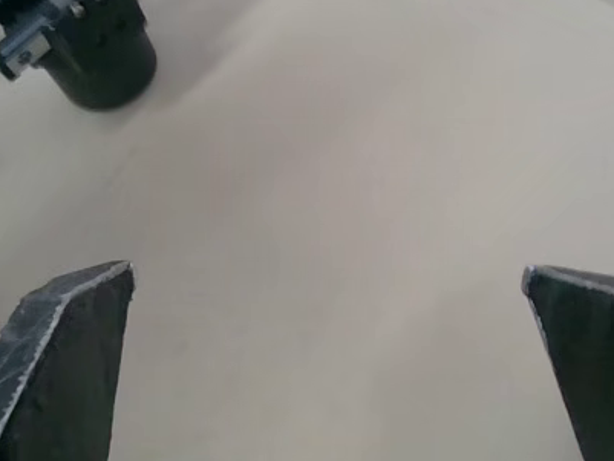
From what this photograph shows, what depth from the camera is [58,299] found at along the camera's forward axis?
0.245ft

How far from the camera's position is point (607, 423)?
0.083m

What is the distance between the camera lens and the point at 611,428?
3.22 inches

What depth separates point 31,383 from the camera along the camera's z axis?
0.211 feet

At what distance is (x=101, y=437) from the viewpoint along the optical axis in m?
0.084

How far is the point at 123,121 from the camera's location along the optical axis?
0.253 metres

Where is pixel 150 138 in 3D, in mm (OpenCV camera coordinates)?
(-65, -39, 249)

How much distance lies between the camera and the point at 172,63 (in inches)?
10.32

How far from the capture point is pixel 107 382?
87 mm

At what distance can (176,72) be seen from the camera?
10.24 inches

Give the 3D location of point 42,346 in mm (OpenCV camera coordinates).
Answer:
(-30, 13, 68)
